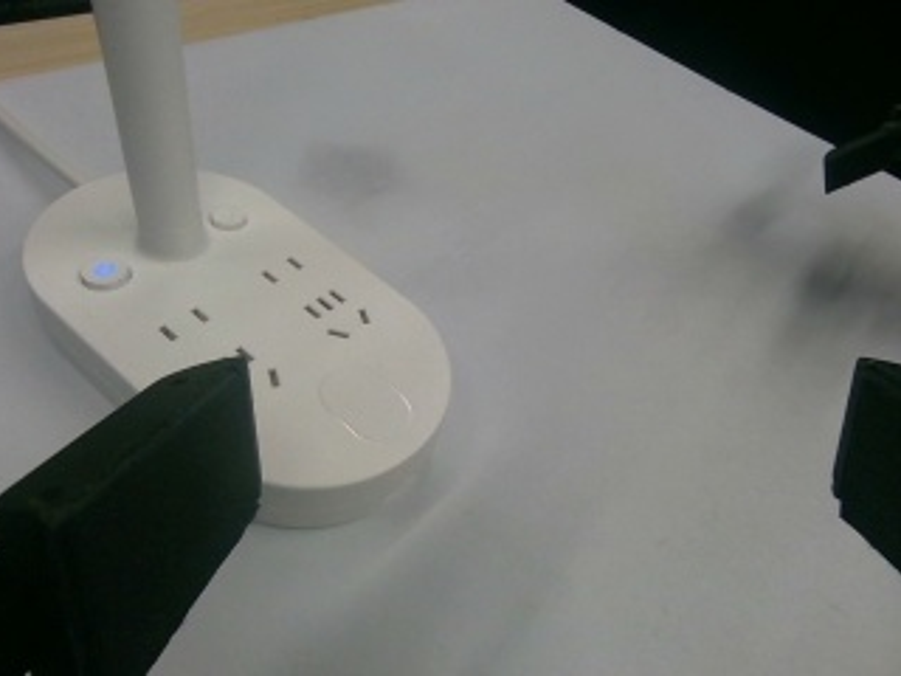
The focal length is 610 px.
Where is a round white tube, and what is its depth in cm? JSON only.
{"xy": [167, 192], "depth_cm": 21.0}
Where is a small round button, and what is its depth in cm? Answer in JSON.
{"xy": [105, 274], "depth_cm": 21.8}
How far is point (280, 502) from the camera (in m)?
0.193
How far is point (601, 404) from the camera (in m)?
0.281
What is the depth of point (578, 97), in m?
0.477
